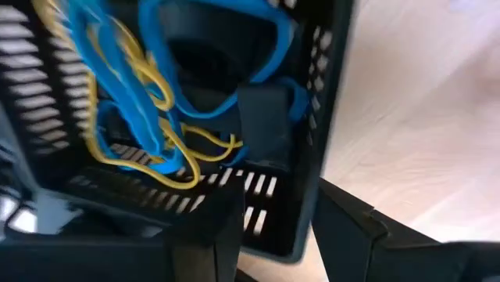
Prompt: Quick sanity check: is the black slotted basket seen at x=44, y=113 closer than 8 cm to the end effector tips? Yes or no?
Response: No.

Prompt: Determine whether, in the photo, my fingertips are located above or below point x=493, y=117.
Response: Below.

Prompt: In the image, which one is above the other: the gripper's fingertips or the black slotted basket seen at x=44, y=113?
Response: The black slotted basket seen at x=44, y=113.

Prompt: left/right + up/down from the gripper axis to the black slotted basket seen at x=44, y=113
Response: Left 12.3 cm, up 2.4 cm.

